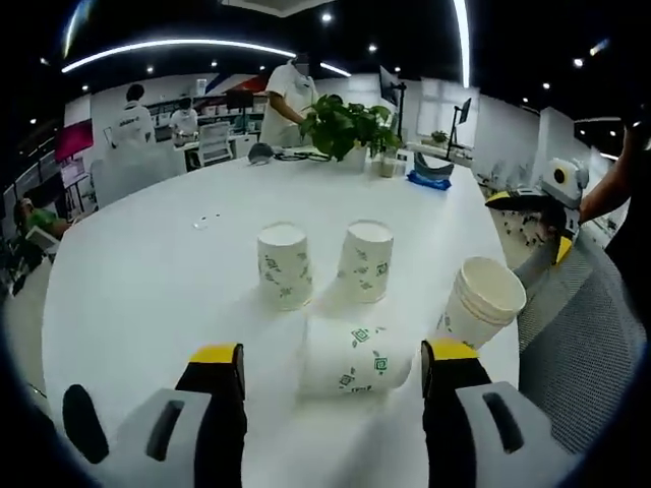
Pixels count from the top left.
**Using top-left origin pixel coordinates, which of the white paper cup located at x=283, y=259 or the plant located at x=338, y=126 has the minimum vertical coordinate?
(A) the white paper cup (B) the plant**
(B)

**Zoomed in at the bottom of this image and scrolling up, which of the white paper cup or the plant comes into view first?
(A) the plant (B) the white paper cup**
(B)

